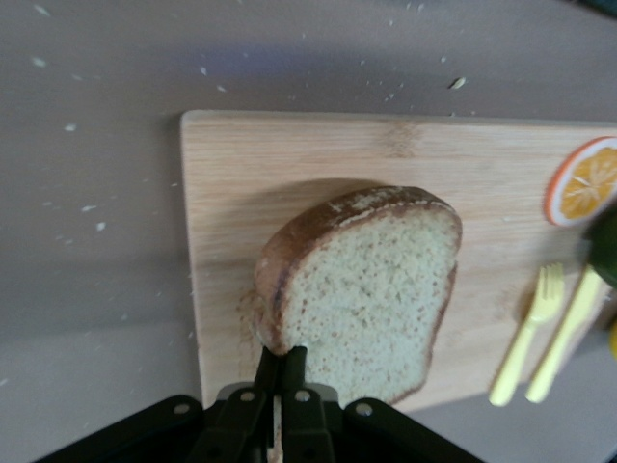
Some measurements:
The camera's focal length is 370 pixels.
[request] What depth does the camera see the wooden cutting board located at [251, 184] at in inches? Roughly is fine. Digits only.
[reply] 6
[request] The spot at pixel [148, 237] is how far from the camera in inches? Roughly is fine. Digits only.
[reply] 7
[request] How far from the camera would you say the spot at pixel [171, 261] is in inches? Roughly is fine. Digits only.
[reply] 7
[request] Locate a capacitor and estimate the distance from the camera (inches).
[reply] capacitor not visible
